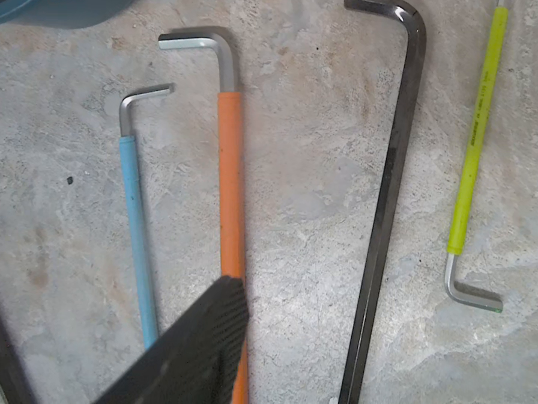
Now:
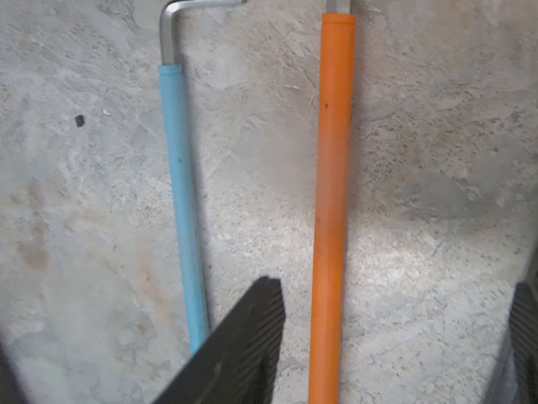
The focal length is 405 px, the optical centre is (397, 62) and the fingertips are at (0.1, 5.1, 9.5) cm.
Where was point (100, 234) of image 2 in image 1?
[82, 257]
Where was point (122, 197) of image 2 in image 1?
[97, 229]
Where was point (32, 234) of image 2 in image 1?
[37, 262]
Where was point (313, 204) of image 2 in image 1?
[219, 221]
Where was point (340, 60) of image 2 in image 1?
[230, 121]
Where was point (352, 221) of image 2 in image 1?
[249, 229]
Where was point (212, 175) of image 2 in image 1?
[156, 207]
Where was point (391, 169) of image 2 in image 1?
[272, 189]
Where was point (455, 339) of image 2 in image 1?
[326, 307]
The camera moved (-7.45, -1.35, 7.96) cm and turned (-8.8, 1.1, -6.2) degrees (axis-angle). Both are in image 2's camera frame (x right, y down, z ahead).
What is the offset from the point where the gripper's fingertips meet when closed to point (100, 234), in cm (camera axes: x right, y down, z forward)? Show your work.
Same point in image 1: (82, 257)
Lens distortion: small, but non-square pixels can throw off triangulation
Depth by eye: about 14.7 cm
Right of the camera: about -10.8 cm
Down from the camera: about 5.8 cm
Offset = (right, down, depth) - fingertips = (-10.8, 5.8, 14.7) - (0.1, 5.1, 9.5) = (-10.9, 0.7, 5.2) cm
Between the fingers? no
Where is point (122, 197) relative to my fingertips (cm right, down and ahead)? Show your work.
Same point in image 1: (97, 229)
Lens distortion: small, but non-square pixels can throw off triangulation
Depth by eye: about 14.6 cm
Right of the camera: about -9.9 cm
Down from the camera: about 4.5 cm
Offset = (right, down, depth) - fingertips = (-9.9, 4.5, 14.6) - (0.1, 5.1, 9.5) = (-10.0, -0.6, 5.1) cm
Between the fingers? no
